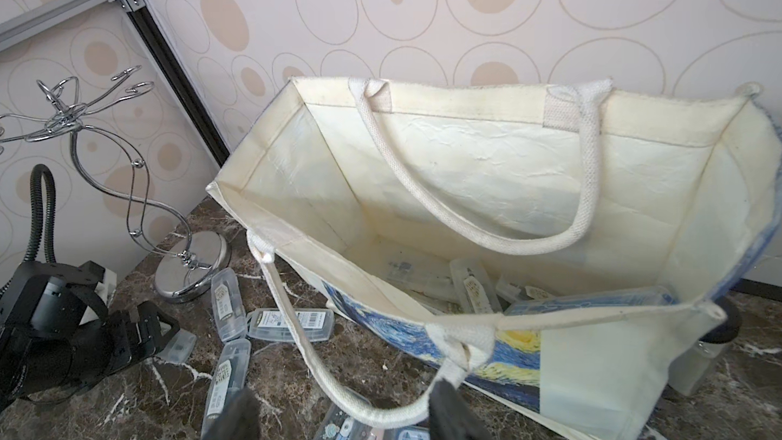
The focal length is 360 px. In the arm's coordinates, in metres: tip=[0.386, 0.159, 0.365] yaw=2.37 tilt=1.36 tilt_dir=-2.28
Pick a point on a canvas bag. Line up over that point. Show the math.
Canvas bag: at (594, 187)
Where the gripper would land: below the image
Error right in the image ≈ 0.159 m
Error up in the image ≈ 0.167 m
Image right, in the arm's axes = (cos(yaw), sin(yaw)) = (cos(2.37), sin(2.37)) = (-0.717, 0.697)
Image up, in the arm's axes = (-sin(yaw), cos(yaw)) = (-0.697, -0.717)
Move = error right · image right + error up · image up = 0.159 · (-0.717, 0.697) + 0.167 · (-0.697, -0.717) = (-0.230, -0.009) m
New position = tip + move = (0.386, 0.159) + (-0.230, -0.009) = (0.156, 0.150) m
Distance to move = √((-0.230)² + (-0.009)²) = 0.230 m
Already lined up (within 0.02 m)? 0.230 ≥ 0.02, so no
